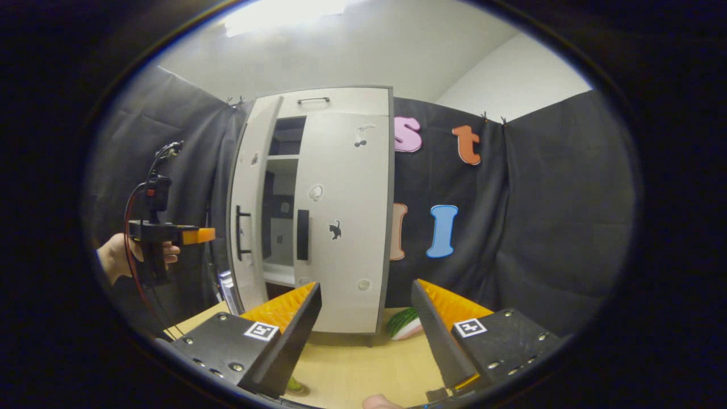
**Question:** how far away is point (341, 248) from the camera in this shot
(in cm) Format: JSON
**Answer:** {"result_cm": 49.4}

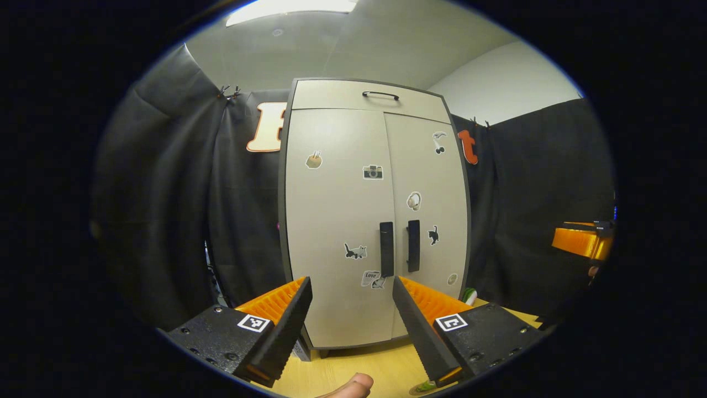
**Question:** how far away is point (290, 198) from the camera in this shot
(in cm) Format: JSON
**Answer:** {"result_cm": 35.3}

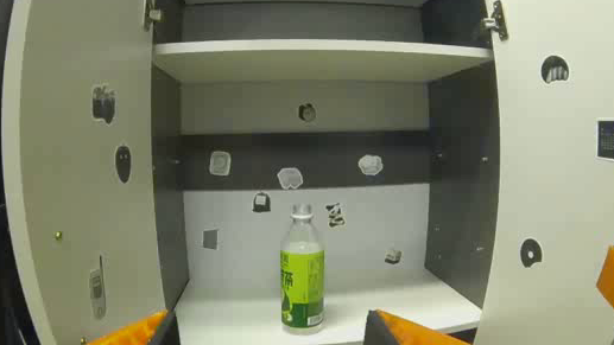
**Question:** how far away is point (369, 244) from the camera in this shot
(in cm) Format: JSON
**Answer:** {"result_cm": 73.7}

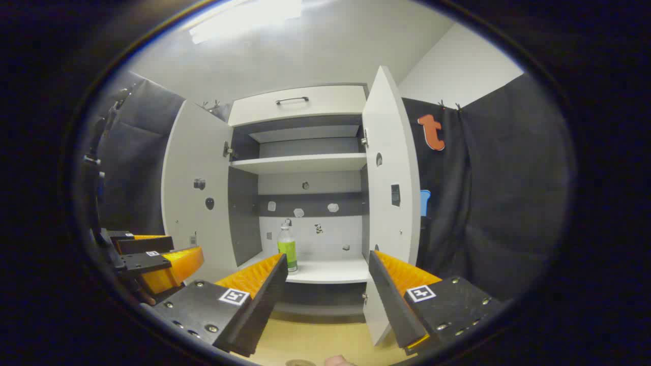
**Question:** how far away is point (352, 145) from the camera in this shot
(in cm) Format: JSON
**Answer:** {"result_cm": 75.0}

